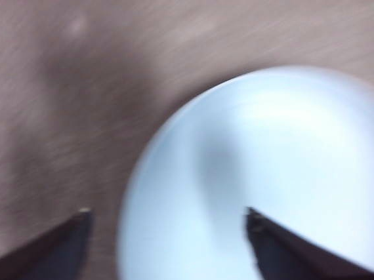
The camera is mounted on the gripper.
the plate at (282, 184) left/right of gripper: Right
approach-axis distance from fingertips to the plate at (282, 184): 7.7 centimeters
